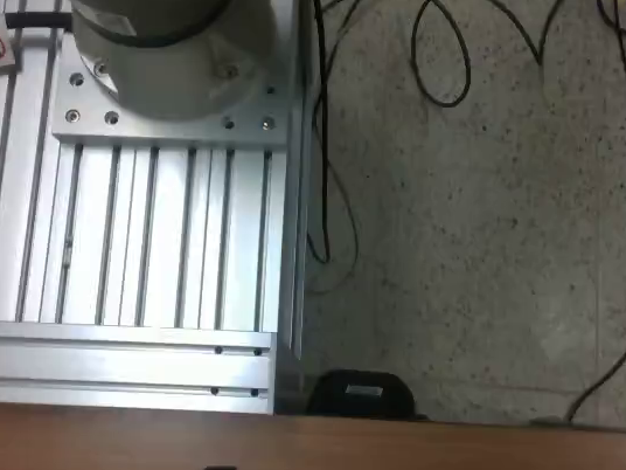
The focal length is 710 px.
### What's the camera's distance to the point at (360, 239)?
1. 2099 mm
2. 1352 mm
2

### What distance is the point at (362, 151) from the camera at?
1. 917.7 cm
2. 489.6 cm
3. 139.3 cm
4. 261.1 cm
3

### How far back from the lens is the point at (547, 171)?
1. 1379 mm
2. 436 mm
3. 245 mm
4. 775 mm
1

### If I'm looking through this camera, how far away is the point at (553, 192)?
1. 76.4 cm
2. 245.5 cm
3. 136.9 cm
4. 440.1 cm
3

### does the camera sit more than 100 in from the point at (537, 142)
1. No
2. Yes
1

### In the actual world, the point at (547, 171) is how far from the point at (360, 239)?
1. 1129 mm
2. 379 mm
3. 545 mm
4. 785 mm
2

